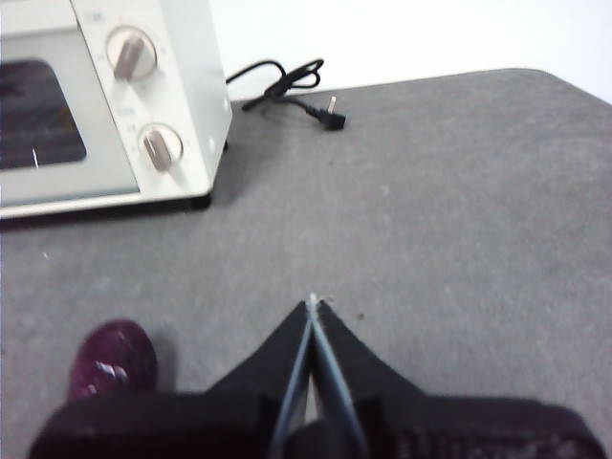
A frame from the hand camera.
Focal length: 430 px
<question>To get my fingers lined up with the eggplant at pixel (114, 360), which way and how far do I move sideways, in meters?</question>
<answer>My estimate is 0.109 meters to the left.</answer>
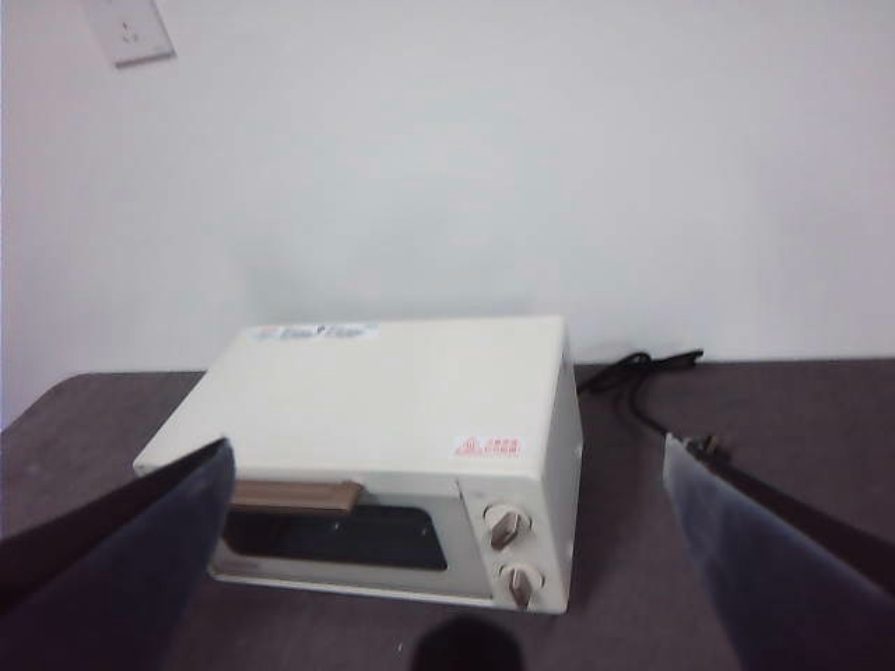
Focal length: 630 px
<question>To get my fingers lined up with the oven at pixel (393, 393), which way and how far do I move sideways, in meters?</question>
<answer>My estimate is 0.057 meters to the left.</answer>
